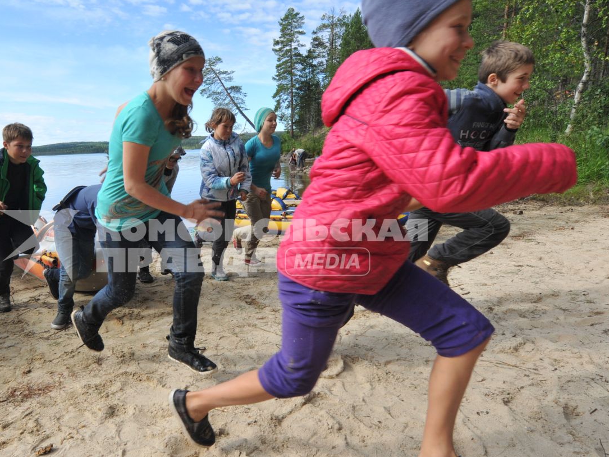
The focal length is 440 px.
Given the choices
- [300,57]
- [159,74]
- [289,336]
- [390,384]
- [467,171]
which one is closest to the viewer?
[467,171]

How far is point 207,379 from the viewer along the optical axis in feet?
9.80

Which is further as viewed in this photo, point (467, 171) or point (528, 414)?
point (528, 414)

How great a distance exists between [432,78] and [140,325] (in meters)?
3.42

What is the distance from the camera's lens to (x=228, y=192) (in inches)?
206

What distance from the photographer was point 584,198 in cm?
927

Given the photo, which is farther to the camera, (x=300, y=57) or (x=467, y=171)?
(x=300, y=57)

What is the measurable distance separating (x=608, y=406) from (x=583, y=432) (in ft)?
1.08

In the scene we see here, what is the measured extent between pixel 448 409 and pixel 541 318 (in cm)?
245

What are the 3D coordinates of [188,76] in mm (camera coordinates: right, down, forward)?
(-686, -875, 2473)

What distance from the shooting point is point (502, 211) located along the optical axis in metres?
9.60

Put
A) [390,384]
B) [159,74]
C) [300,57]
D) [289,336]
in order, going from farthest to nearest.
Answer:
[300,57] > [390,384] > [159,74] > [289,336]

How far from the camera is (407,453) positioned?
2298 millimetres

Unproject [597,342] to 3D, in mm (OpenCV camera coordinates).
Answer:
(1971, 810, 3549)

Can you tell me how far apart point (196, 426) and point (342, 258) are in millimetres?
1201

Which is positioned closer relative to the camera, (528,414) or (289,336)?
(289,336)

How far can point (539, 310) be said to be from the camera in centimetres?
420

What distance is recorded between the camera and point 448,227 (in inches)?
347

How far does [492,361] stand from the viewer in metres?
3.27

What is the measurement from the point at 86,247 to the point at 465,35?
3107mm

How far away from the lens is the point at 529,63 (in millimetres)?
3533

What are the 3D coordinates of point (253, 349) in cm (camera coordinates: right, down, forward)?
(-45, 99, 352)

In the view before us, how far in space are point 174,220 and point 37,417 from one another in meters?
1.52
